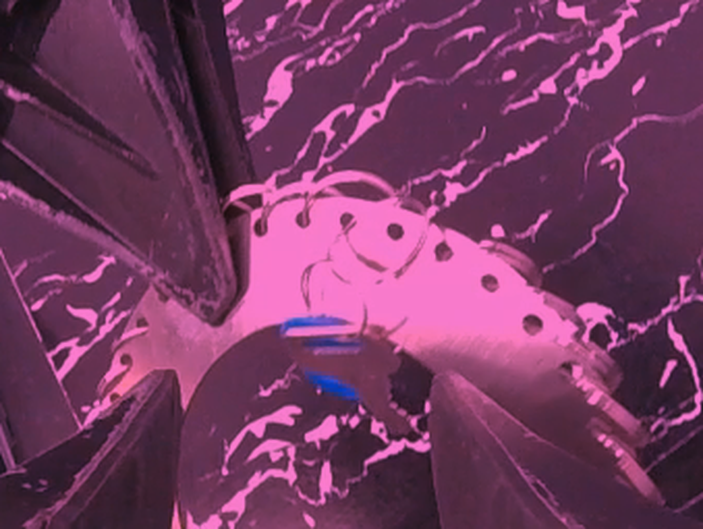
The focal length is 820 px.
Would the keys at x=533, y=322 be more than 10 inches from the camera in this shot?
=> no
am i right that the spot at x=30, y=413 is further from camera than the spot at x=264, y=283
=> yes
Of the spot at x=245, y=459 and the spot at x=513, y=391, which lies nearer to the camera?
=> spot at x=513, y=391
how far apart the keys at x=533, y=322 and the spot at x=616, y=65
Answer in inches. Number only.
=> 10.1
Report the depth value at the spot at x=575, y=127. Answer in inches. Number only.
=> 14.4
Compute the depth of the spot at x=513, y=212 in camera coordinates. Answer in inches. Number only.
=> 13.8
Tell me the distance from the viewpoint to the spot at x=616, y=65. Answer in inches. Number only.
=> 14.9
